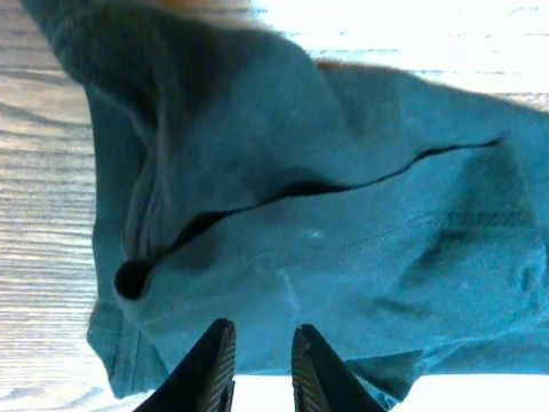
**If you measured from the camera, would point x=548, y=172 or point x=397, y=18 be closer?
(a) point x=397, y=18
(b) point x=548, y=172**
a

**Depth reading at point x=141, y=379?
(a) 168 millimeters
(b) 364 millimeters**
a

**Relative to point x=103, y=105, how far back does point x=143, y=235 sit?**
24 millimeters.

